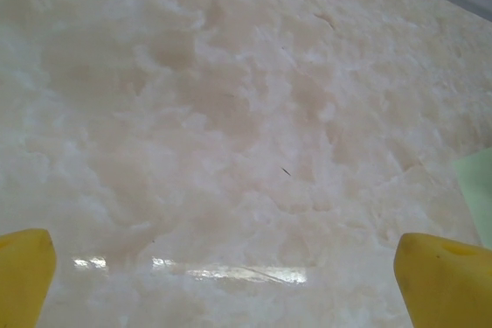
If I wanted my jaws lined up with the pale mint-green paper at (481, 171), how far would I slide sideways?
11.9 inches right

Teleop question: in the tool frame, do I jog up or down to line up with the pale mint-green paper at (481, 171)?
Down

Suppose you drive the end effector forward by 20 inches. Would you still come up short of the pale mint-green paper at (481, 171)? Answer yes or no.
No

